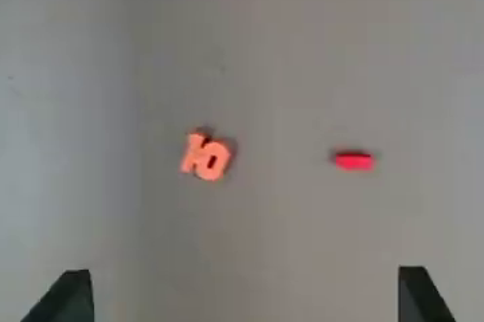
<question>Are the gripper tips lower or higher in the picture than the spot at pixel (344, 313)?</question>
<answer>higher</answer>
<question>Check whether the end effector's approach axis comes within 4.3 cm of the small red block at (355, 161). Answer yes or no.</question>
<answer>no</answer>
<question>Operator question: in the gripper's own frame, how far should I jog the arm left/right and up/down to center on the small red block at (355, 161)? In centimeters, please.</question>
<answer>right: 7.5 cm / down: 4.3 cm</answer>
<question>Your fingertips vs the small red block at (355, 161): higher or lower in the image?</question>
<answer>lower</answer>
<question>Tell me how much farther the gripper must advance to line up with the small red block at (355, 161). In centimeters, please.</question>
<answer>29.9 cm</answer>
